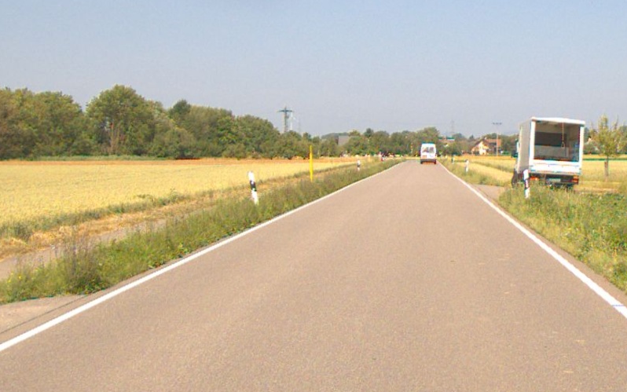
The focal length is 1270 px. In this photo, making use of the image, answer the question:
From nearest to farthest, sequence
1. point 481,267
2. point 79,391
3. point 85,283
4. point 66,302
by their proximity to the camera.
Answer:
point 79,391 → point 66,302 → point 85,283 → point 481,267

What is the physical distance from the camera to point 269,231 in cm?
2507

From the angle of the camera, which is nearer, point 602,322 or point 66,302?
point 602,322

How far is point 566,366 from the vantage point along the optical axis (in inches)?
352

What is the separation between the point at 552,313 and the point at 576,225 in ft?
35.1

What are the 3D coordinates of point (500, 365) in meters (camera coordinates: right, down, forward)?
(1.32, 1.15, 8.95)

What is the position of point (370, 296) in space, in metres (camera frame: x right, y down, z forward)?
(0.58, 0.98, 13.00)

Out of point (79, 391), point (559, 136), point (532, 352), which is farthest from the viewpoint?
point (559, 136)

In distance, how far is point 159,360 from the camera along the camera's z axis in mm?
9615

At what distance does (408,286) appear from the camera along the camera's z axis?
13.9 metres

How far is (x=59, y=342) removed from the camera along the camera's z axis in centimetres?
1090

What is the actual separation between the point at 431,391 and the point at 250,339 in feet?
9.15

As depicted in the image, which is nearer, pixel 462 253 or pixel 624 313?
pixel 624 313

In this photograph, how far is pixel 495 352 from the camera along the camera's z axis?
31.0 ft

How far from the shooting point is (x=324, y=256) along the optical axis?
59.8 feet

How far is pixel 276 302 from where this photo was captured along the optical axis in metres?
13.0

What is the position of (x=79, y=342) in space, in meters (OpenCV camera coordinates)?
(-1.93, 1.16, 10.94)

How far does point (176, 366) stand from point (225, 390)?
114 cm

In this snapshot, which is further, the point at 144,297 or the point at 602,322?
the point at 144,297

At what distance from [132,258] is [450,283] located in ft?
16.5

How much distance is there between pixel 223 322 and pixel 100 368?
221 centimetres

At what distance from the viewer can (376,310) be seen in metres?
11.9

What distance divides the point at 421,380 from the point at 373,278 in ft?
21.3
